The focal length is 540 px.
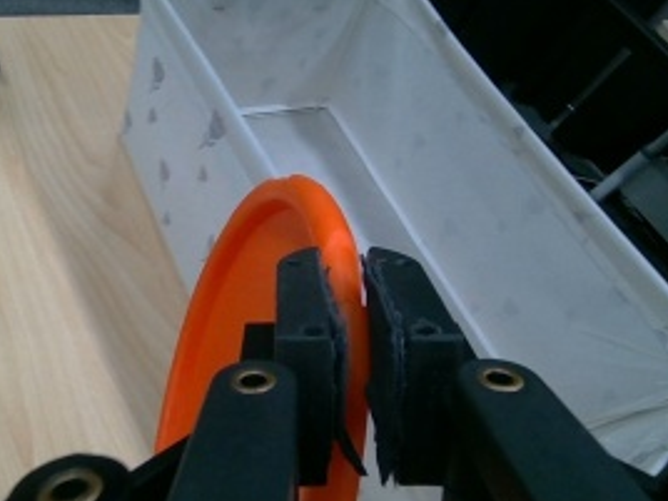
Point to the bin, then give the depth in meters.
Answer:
[469, 168], 0.542 meters

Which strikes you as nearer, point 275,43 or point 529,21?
point 275,43

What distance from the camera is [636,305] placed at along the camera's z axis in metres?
0.448

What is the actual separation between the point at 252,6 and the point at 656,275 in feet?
1.338

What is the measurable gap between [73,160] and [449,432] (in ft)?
1.654

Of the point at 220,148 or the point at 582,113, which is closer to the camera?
the point at 220,148

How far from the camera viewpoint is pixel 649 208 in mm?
1669

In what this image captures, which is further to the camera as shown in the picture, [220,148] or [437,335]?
[220,148]

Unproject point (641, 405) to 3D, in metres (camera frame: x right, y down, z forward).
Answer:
(0.247, 0.125, 0.449)

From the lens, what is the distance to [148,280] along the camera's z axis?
1.513 feet

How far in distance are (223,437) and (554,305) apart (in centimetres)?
49.3

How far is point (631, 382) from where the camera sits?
462 mm

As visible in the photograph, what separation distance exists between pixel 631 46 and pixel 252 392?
1.196 metres

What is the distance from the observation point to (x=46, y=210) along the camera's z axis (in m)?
0.456

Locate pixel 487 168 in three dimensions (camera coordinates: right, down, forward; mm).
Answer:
(145, -79, 527)

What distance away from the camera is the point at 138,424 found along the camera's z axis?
0.394 m

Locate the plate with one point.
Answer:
[255,317]

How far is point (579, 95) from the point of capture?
208.2cm

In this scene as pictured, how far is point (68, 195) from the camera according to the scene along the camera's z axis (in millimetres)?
473
